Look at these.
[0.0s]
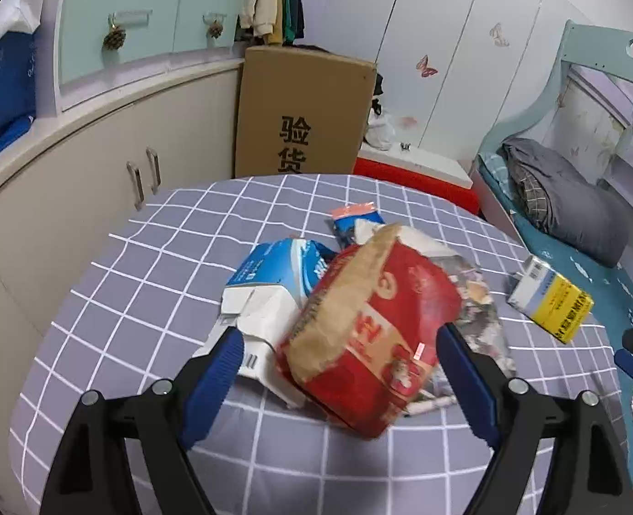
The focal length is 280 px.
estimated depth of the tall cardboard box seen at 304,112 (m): 0.842
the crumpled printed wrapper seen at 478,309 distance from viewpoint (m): 0.180
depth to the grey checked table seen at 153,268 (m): 0.201
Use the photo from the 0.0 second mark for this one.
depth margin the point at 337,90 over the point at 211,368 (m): 0.693
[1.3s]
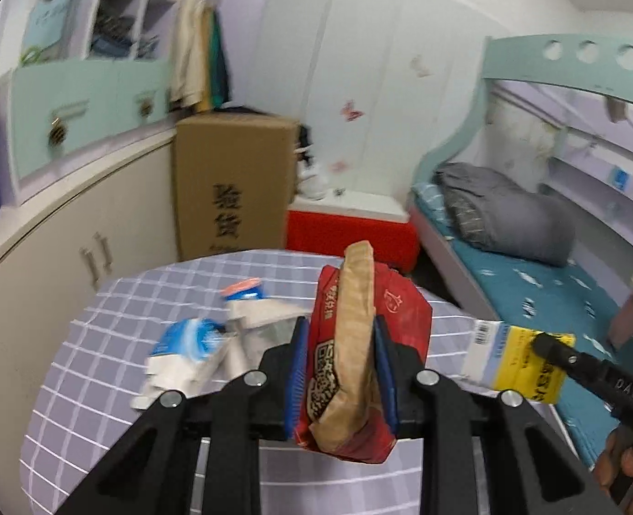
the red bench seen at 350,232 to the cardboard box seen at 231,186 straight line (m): 0.734
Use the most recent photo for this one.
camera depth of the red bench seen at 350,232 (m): 1.499
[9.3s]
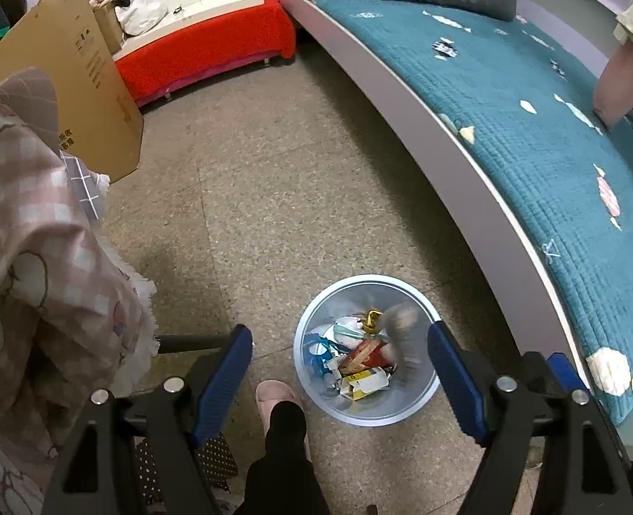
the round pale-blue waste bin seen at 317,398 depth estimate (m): 0.390
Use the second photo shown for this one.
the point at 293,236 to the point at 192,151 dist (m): 0.735
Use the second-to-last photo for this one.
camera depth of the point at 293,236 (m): 1.489
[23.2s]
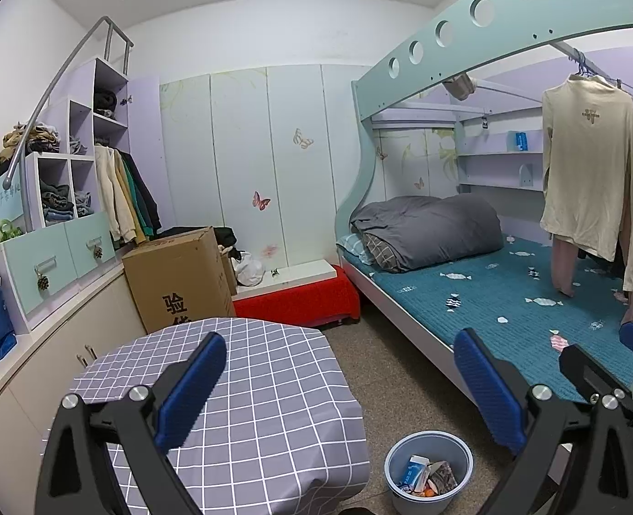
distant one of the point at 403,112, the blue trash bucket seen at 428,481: point at 403,112
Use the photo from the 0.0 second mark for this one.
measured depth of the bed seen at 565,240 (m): 0.984
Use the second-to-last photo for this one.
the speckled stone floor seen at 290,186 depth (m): 0.851
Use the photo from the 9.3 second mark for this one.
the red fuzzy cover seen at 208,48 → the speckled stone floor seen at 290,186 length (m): 0.770
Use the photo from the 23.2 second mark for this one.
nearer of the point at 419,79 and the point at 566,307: point at 566,307
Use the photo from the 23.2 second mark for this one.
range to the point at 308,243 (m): 2.024
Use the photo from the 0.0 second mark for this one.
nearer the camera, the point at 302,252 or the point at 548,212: point at 302,252
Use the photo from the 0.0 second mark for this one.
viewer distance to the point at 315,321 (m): 0.114
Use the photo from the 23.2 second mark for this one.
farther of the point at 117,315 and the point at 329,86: point at 329,86
